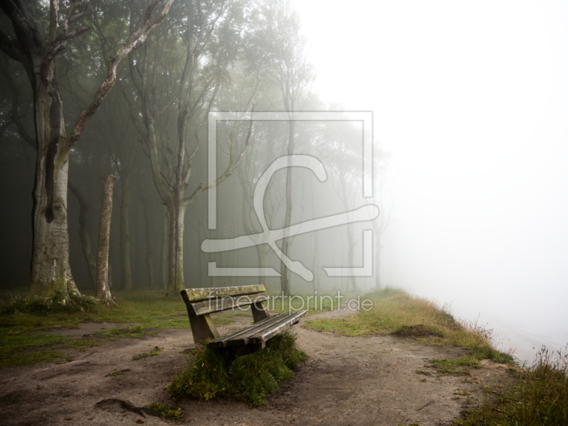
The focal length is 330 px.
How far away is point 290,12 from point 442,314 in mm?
17781

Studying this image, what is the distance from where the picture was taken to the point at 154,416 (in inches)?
115

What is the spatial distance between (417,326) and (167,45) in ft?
55.5

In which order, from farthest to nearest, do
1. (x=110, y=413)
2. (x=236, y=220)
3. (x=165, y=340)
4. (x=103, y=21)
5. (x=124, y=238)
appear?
(x=236, y=220), (x=124, y=238), (x=103, y=21), (x=165, y=340), (x=110, y=413)

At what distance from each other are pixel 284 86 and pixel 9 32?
14489 millimetres

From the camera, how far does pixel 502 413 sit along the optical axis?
2.94m

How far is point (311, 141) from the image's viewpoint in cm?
2685

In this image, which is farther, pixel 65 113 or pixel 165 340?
pixel 65 113

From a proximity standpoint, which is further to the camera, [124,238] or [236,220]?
[236,220]

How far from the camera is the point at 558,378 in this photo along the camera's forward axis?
342cm

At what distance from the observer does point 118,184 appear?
2850 cm

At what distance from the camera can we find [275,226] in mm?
32772

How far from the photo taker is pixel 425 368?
16.3 feet

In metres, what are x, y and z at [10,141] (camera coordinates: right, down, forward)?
(-21.33, -5.62, 26.13)

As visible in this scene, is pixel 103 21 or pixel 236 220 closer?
pixel 103 21

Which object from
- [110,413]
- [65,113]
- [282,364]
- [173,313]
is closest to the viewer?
[110,413]

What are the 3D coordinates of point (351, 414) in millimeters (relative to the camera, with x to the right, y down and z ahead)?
(684, 2024, 3301)

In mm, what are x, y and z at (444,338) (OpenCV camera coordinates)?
(3469, 2708, 7050)

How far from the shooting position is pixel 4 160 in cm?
2832

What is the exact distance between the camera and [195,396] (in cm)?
325

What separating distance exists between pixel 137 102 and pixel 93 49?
10.8 feet

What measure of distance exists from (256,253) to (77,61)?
29.4 meters

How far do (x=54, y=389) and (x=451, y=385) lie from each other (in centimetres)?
451
